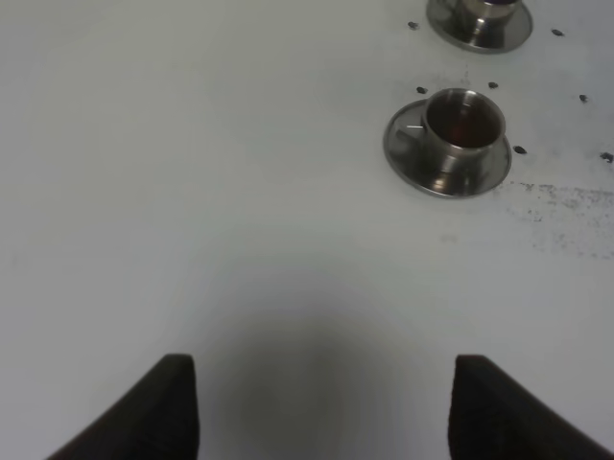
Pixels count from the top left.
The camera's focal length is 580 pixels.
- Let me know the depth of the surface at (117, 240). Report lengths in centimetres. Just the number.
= 38.6
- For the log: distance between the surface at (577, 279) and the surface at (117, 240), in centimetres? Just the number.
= 31.2
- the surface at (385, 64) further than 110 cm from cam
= no
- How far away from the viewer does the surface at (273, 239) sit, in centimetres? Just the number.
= 39.8
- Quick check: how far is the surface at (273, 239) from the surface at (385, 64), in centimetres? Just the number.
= 20.0
